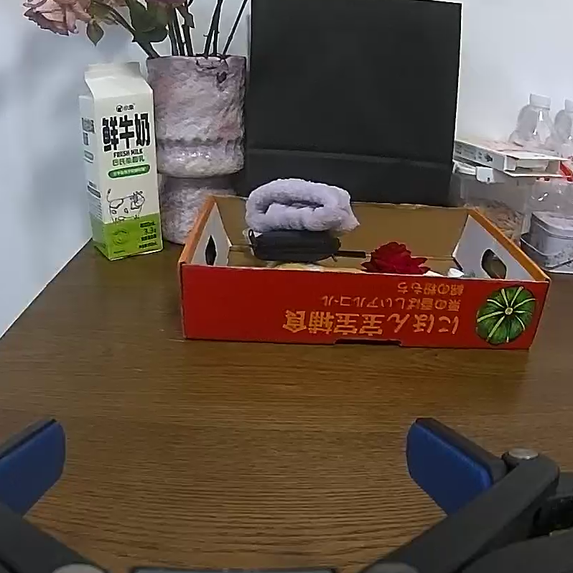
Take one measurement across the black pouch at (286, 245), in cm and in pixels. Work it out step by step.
Real size: about 7.8 cm
Endpoints: (249, 245), (339, 247)
Size in the image = sqrt((339 - 249)^2 + (247 - 245)^2) = 90 px
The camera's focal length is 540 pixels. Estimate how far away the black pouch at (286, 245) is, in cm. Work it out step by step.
Depth = focal length * real size / size in the image = 540 * 7.8 / 90 = 46.8 cm
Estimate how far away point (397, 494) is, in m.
0.296
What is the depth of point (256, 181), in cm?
63.9
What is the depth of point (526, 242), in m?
0.656
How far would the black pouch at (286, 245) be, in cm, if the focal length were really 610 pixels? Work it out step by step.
Depth = focal length * real size / size in the image = 610 * 7.8 / 90 = 52.9 cm
